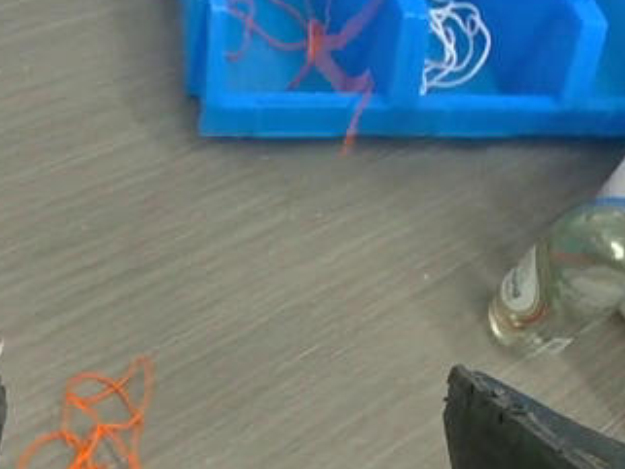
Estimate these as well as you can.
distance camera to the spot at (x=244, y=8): 68.4 cm
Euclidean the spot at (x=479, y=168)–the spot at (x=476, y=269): 10.4 cm
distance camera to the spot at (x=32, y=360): 45.3 cm
